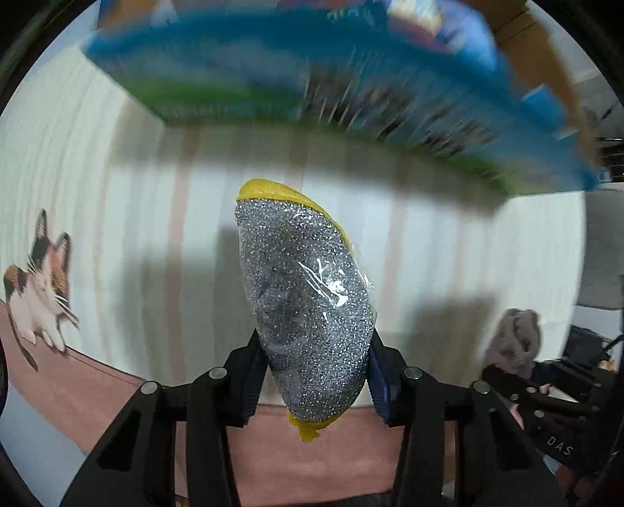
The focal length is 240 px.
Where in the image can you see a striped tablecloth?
[129, 234]

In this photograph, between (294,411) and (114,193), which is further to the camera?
(114,193)

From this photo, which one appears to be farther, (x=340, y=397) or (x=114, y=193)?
(x=114, y=193)

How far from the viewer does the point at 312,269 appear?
0.096 meters

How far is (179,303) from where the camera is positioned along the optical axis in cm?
18.0

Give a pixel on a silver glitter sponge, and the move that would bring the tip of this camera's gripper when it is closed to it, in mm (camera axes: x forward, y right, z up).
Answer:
[308,312], offset (-34, 1, 17)

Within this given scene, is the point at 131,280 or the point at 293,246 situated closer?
the point at 293,246

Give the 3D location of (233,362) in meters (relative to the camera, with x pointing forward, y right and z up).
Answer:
(0.090, -0.030, -0.039)

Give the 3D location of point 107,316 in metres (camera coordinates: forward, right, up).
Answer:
(0.174, -0.200, -0.047)

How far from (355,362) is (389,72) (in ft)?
0.428

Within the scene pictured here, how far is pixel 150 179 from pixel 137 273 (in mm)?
82

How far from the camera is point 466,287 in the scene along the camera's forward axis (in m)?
0.207

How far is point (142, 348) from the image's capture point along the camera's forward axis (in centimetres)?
17.9

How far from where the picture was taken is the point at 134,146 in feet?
0.510

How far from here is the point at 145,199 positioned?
0.541 ft

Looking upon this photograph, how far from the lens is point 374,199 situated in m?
0.186

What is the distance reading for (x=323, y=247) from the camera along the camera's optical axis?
3.87 inches

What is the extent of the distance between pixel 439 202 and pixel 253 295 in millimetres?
186

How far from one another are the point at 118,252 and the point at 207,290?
0.318 ft
